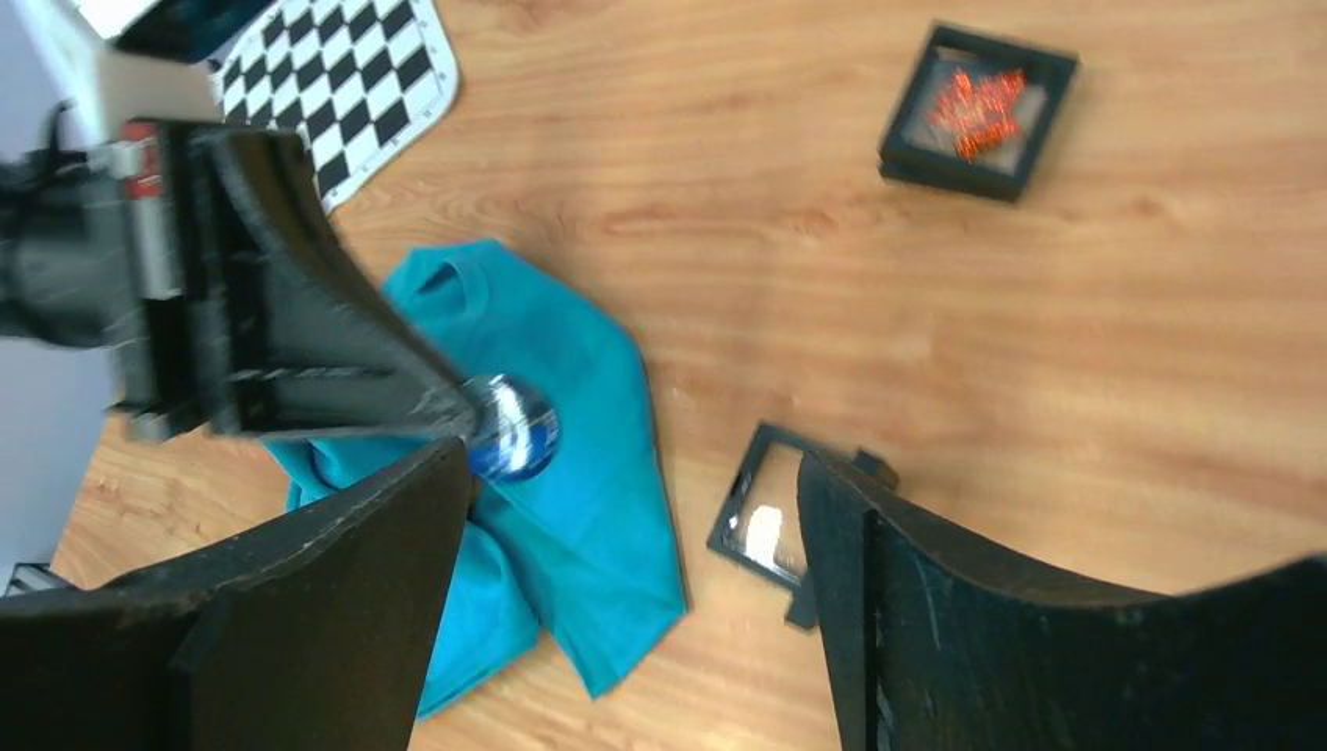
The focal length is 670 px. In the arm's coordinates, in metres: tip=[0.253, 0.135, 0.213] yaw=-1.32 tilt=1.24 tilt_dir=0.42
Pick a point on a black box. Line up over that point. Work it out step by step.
Black box: pixel (974, 116)
Where the gripper would land: (836, 528)
Gap right in the image ≈ 0.089 m
Gap up in the image ≈ 0.189 m
Image right, in the arm's axes = (cos(yaw), sin(yaw)) = (cos(-1.32), sin(-1.32)) = (0.248, -0.969)
Image up, in the arm's axes = (-sin(yaw), cos(yaw)) = (0.969, 0.248)
Move = gap right × image right + gap up × image up = 0.089 × (0.248, -0.969) + 0.189 × (0.969, 0.248) = (0.205, -0.039) m
Target = tip + move = (0.253, 0.135) + (0.205, -0.039) = (0.458, 0.096) m
Length of the move = √(0.205² + (-0.039)²) = 0.209 m
Already lined up (within 0.02 m)? 0.209 ≥ 0.02, so no
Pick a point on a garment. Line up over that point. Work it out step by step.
Garment: pixel (568, 546)
Where the gripper would land: (836, 528)
Gap right in the image ≈ -0.136 m
Gap up in the image ≈ -0.006 m
Image right, in the arm's axes = (cos(yaw), sin(yaw)) = (cos(-1.32), sin(-1.32)) = (0.248, -0.969)
Image up, in the arm's axes = (-sin(yaw), cos(yaw)) = (0.969, 0.248)
Move = gap right × image right + gap up × image up = -0.136 × (0.248, -0.969) + (-0.006) × (0.969, 0.248) = (-0.040, 0.130) m
Target = tip + move = (0.253, 0.135) + (-0.040, 0.130) = (0.213, 0.265) m
Length of the move = √((-0.040)² + 0.130²) = 0.136 m
Already lined up (within 0.02 m)? 0.136 ≥ 0.02, so no
